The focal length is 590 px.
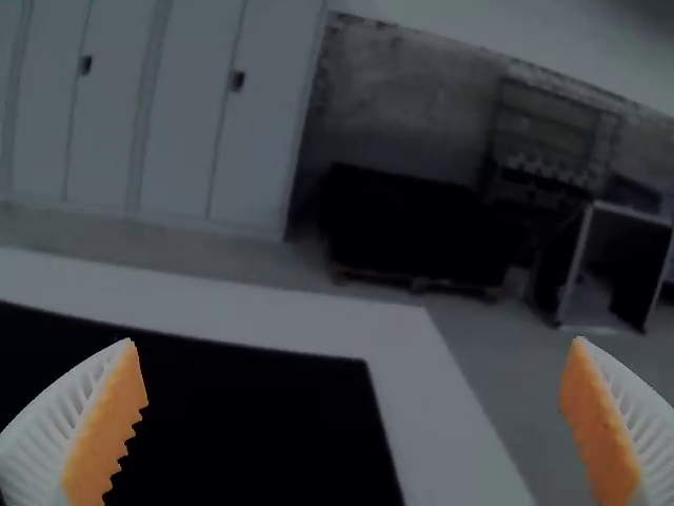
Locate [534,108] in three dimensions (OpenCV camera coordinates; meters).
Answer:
(1.422, -1.169, 4.028)

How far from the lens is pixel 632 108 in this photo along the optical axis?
160.41 inches

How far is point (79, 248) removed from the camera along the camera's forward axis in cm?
294.8

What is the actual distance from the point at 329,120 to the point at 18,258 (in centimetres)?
317.8

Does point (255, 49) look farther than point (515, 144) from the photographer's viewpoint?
No

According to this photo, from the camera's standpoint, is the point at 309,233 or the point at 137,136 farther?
the point at 309,233

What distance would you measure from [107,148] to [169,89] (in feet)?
1.822

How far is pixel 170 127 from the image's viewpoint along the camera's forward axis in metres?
3.364

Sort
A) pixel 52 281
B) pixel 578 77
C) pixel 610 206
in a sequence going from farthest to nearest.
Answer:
pixel 578 77 → pixel 610 206 → pixel 52 281

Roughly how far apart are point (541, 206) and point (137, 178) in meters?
2.847

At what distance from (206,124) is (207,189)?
1.353 ft

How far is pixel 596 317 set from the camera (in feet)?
12.043

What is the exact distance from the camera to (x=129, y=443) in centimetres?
61.9

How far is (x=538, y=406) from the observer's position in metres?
2.424

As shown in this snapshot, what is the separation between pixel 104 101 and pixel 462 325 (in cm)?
254.9

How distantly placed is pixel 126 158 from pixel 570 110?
3.227 metres

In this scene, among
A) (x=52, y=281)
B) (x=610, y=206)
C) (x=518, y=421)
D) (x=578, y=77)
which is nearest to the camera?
(x=52, y=281)

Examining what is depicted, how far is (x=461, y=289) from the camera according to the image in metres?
3.669

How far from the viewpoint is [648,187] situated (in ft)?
14.090

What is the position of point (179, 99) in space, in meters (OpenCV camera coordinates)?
(-1.006, -1.000, 3.300)

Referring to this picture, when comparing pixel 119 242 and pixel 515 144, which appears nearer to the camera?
pixel 119 242

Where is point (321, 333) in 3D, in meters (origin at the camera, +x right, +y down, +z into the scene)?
(-0.041, 0.123, 1.033)

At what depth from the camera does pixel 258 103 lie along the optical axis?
336.6 centimetres
